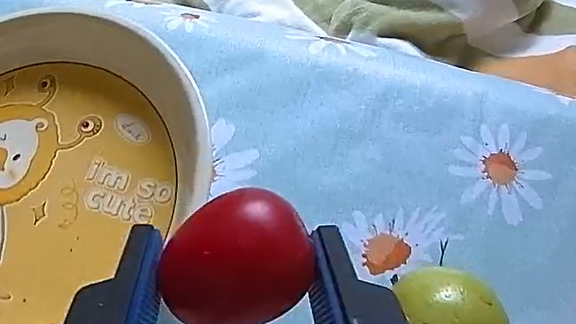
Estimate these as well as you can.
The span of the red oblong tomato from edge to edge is 34 mm.
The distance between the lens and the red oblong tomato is 102 mm.
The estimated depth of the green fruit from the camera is 160 mm.
